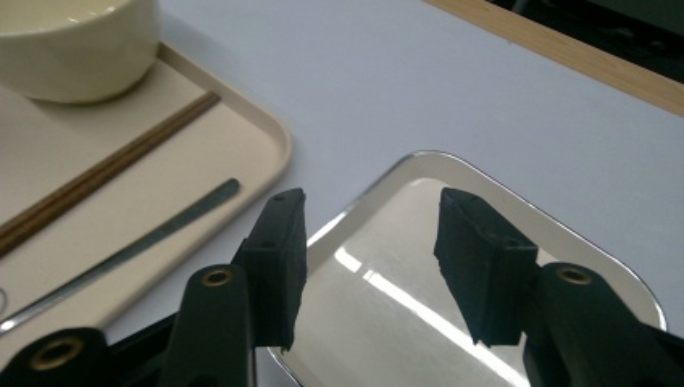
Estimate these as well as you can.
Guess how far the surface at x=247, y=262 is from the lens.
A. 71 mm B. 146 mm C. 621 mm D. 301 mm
A.
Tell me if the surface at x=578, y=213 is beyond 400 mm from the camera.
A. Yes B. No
B.
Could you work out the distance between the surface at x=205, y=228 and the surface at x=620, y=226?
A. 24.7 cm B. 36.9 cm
A.
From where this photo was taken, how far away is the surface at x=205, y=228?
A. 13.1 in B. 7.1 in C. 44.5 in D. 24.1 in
B.
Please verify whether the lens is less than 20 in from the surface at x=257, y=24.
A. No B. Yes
B.
